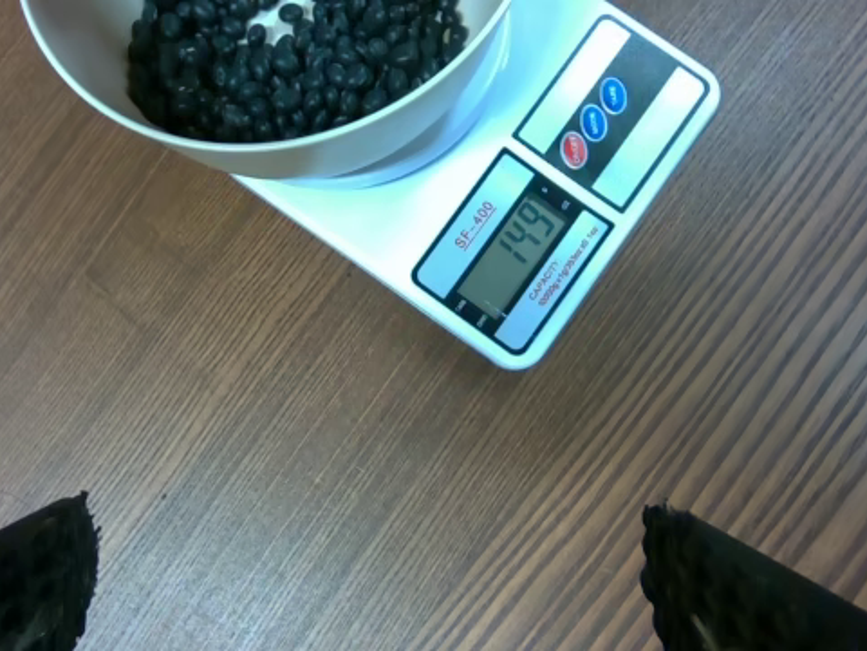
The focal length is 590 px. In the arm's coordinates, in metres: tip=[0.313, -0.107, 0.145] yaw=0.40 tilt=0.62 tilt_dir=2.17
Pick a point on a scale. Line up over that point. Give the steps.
Scale: pixel (486, 219)
Going straight down, the gripper lands at: (433, 462)
Gap right in the image ≈ 0.023 m
Gap up in the image ≈ 0.099 m
Image right, in the arm's axes = (cos(yaw), sin(yaw)) = (cos(0.40), sin(0.40)) = (0.921, 0.389)
Image up, in the arm's axes = (-sin(yaw), cos(yaw)) = (-0.389, 0.921)
Move = gap right × image right + gap up × image up = 0.023 × (0.921, 0.389) + 0.099 × (-0.389, 0.921) = (-0.017, 0.100) m
Target = tip + move = (0.313, -0.107) + (-0.017, 0.100) = (0.296, -0.007) m
Length of the move = √((-0.017)² + 0.100²) = 0.101 m
Already lined up (within 0.02 m)? 0.101 ≥ 0.02, so no
